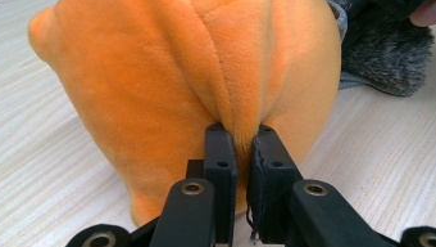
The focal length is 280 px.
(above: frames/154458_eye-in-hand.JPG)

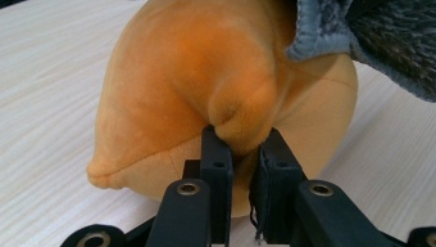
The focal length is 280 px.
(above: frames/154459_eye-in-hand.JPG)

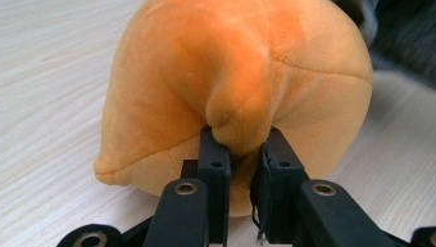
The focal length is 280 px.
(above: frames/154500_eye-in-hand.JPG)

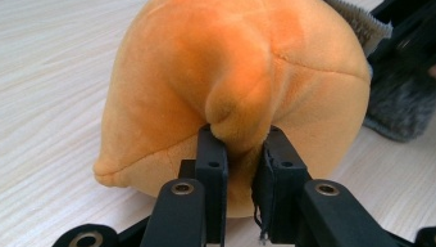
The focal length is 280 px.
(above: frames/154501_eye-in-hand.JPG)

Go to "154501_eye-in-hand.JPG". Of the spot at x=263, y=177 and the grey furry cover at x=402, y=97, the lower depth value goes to the spot at x=263, y=177.
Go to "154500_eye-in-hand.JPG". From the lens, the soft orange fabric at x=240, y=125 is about ninety millimetres away.
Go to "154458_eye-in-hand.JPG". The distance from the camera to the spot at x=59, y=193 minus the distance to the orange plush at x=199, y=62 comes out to sixty-four millimetres.
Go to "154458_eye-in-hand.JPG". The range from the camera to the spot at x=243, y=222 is one hundred thirty millimetres.
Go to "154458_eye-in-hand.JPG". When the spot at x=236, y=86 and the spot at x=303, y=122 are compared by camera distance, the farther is the spot at x=303, y=122.
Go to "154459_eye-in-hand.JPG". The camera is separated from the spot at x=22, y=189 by one hundred eighty millimetres.
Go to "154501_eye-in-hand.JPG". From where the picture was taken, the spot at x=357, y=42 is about one hundred nineteen millimetres away.
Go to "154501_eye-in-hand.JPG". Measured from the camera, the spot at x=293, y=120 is one hundred ten millimetres away.
